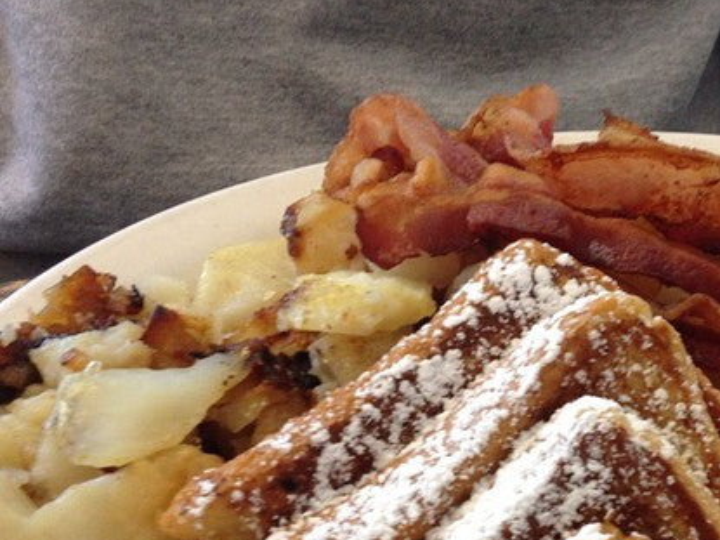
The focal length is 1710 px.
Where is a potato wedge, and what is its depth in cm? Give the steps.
Location: (137, 408)
Opposite edges: (58, 434), (245, 372)
Apparent size = sqrt((245 - 58)**2 + (434 - 372)**2) = 197 px
Actual size ~ 3.8 cm
Distance = focal length * actual size / apparent size = 1710 * 3.8 / 197 = 33.0 cm
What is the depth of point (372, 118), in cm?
40.9
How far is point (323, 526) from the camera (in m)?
0.30
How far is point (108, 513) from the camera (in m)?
0.32
